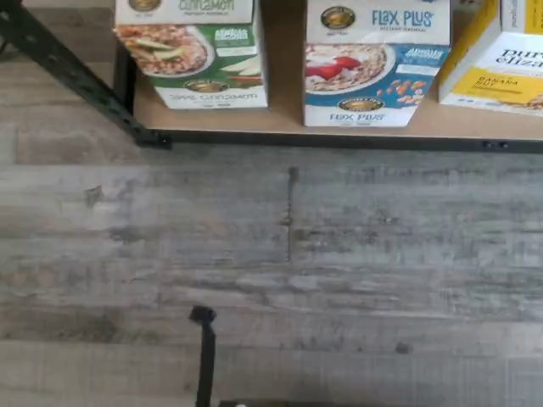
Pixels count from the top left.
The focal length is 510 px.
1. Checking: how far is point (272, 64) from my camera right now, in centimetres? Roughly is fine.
65cm
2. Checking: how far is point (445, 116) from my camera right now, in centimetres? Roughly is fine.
63cm
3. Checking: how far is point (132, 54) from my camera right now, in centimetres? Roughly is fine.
50cm
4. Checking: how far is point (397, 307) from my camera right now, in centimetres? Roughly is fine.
69cm
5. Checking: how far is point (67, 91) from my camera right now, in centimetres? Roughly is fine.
75cm
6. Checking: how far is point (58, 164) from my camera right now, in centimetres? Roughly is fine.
74cm
